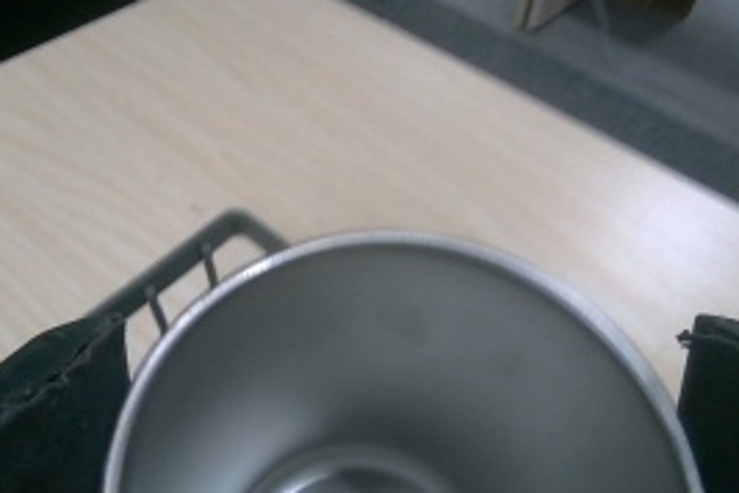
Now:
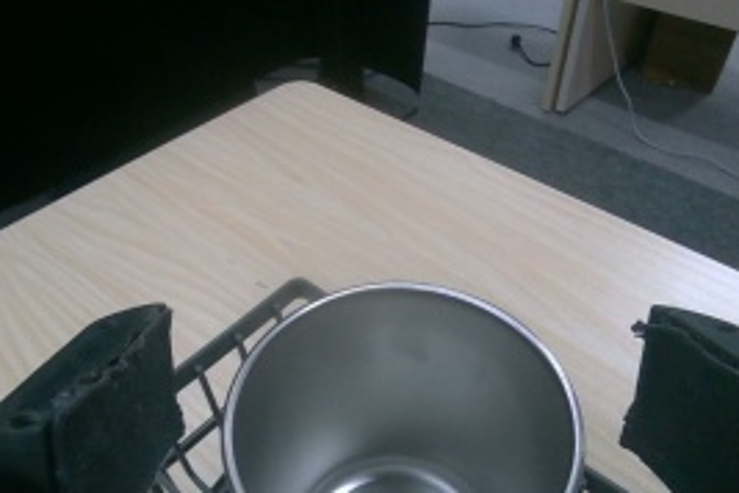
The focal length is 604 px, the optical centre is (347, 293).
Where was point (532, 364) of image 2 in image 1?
[595, 372]
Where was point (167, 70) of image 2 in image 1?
out of view
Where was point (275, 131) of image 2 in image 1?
[218, 20]
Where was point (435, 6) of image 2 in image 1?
out of view
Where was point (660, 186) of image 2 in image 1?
[627, 115]
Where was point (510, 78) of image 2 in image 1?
out of view
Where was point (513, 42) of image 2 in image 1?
out of view
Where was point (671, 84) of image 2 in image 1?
[646, 6]
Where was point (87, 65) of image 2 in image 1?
out of view
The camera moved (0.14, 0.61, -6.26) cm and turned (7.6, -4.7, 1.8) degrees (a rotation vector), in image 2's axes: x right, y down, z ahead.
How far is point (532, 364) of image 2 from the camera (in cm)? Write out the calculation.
Same point in image 1: (595, 372)
Lens distortion: small
Corrected for the turn = (595, 372) rotated by (-7.6, 4.7, -1.8) degrees = (667, 451)
Shift in x = 667 - 532 = 135 px
Pixels from centre = 667 - 347 = 320 px
Depth = (focal length × move right - pixels from centre × move ahead) / shift = (604 × 0.14 - 320 × (-6.26)) / 135 = (84.56 - (-2003.2)) / 135 = 2087.76 / 135 = 15.5 cm
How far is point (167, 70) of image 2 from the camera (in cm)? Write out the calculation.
Same point in image 1: out of view, so can't triangulate
Depth by eye ≈ 112.5 cm
